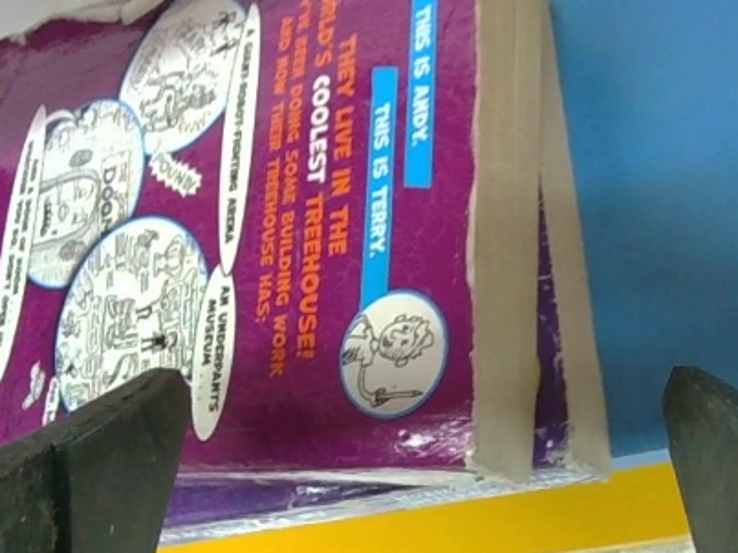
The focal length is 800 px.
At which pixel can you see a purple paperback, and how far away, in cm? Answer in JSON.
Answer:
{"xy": [226, 206], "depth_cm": 17.9}

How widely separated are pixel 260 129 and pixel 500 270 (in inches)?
2.67

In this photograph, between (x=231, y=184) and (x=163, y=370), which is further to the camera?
(x=231, y=184)

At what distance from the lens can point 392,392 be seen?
14.1 cm

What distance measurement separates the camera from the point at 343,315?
152 mm

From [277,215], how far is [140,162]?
5.0 cm

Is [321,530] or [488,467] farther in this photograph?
[321,530]

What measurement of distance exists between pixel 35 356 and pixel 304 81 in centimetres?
9.6

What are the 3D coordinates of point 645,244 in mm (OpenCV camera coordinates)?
(62, -7, 171)

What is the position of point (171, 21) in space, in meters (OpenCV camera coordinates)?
(-0.050, -0.065, 0.210)

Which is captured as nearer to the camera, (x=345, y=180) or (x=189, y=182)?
(x=345, y=180)

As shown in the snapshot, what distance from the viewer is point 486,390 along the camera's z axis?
0.133 meters

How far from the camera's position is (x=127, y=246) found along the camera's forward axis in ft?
0.638

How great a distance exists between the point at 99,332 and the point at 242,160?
0.053 m

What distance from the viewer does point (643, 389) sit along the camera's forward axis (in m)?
0.160

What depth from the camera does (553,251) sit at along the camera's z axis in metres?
0.161

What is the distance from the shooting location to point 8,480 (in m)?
0.096

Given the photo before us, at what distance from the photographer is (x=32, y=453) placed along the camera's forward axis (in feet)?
0.345
